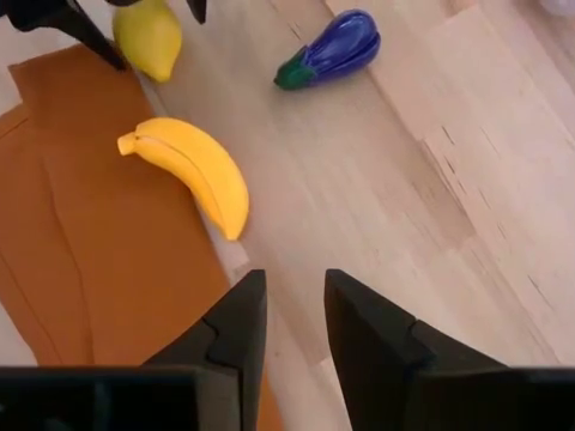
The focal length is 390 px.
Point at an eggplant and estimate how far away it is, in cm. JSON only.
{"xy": [334, 48], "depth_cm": 24.9}
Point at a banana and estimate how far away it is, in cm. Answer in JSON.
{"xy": [189, 168], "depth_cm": 24.3}
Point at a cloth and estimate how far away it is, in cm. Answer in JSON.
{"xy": [77, 250], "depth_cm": 25.9}
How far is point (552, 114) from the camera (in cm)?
26.6
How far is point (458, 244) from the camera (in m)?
0.26
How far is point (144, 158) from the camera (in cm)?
25.0
